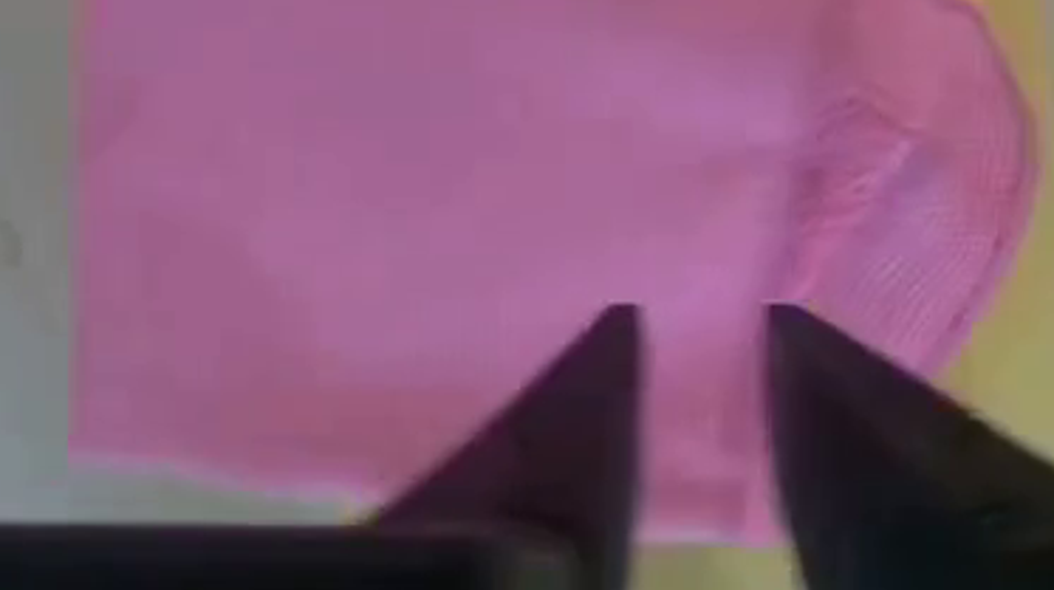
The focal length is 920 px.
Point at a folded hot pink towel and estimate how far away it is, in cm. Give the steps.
Pixel: (445, 91)
Edges: (82, 91), (1025, 115)
Span in pixels = sqrt((1025 - 82)^2 + (115 - 91)^2) = 943 px
Real span ≈ 15.6 cm
Depth = focal length * real span / span in pixels = 920 * 15.6 / 943 = 15.2 cm
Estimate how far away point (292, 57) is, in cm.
14.5
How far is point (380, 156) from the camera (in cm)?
14.9
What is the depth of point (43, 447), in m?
0.267
